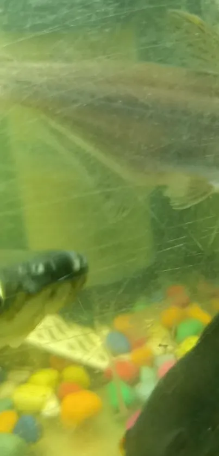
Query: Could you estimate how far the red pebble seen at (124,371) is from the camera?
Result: The camera is 45.2cm from the red pebble seen at (124,371).
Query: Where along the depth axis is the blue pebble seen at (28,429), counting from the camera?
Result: About 41.6cm from the camera.
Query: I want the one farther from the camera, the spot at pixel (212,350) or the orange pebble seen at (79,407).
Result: The orange pebble seen at (79,407) sits farther back.
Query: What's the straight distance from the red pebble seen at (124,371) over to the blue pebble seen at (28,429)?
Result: Looks like 7.0cm.
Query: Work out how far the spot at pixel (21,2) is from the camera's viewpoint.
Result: Roughly 47.1cm from the viewpoint.
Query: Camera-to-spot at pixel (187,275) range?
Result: Somewhere near 48.9cm.
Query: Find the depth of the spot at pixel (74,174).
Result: 48.3cm or so.
